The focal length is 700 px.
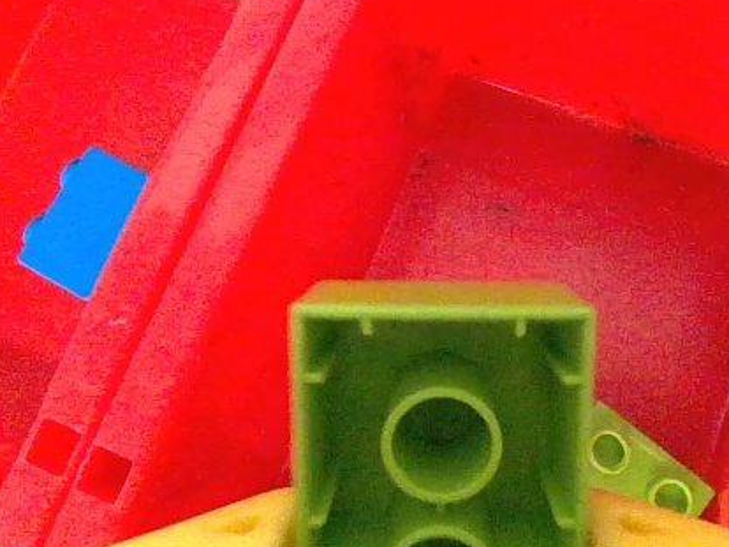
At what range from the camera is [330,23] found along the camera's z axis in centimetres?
11.5

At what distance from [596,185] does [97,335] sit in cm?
12.6

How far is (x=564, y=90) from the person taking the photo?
17.4 cm

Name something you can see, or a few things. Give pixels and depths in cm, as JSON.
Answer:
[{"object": "green plate", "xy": [641, 470], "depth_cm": 14.5}, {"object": "green brick", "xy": [441, 414], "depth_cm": 8.5}]

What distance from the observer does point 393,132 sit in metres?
0.16

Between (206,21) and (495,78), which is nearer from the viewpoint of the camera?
(495,78)

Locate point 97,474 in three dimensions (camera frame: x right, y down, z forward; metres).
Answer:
(-0.039, 0.030, 0.107)

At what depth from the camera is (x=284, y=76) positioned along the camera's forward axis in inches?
4.50

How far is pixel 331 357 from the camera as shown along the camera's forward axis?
8.1cm

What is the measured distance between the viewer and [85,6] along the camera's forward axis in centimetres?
21.3

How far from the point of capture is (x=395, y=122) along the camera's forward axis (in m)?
0.16

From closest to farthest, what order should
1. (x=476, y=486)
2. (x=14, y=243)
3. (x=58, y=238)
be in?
(x=476, y=486), (x=58, y=238), (x=14, y=243)

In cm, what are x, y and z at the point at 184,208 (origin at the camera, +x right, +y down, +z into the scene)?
(-2.8, -1.0, 11.3)

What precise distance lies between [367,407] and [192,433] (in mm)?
43

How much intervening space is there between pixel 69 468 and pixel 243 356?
0.03m

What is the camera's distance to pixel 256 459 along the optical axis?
0.498 feet

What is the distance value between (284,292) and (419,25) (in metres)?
0.07

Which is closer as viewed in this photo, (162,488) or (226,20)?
(162,488)
